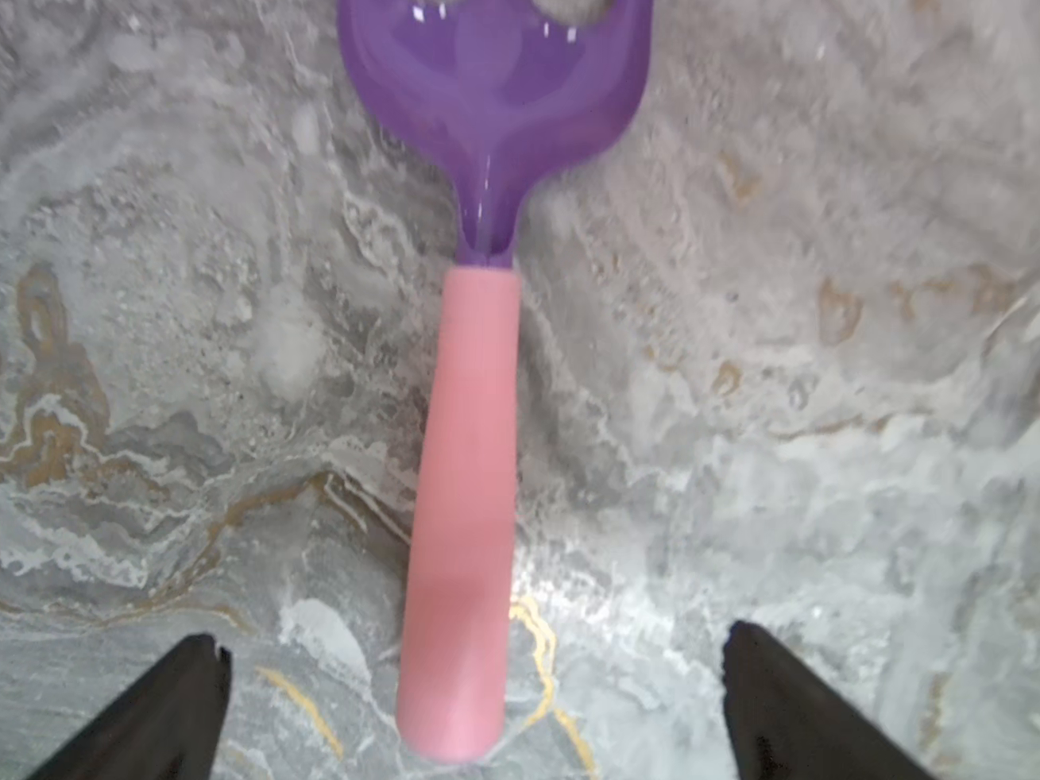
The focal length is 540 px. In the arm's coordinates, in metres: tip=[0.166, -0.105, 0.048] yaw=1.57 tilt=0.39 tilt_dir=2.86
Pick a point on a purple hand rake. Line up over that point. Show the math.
Purple hand rake: pixel (480, 322)
Where the gripper would land: (462, 599)
Gap right in the picture ≈ 0.005 m
Gap up in the picture ≈ 0.053 m
Picture right, in the arm's axes = (cos(yaw), sin(yaw)) = (cos(1.57), sin(1.57)) = (0.001, 1.000)
Picture up, in the arm's axes = (-sin(yaw), cos(yaw)) = (-1.000, 0.001)
Move = gap right × picture right + gap up × picture up = 0.005 × (0.001, 1.000) + 0.053 × (-1.000, 0.001) = (-0.053, 0.005) m
New position = tip + move = (0.166, -0.105) + (-0.053, 0.005) = (0.113, -0.100) m
Distance to move = √((-0.053)² + 0.005²) = 0.053 m
Lined up before the move (within 0.02 m)? 0.053 ≥ 0.02, so no
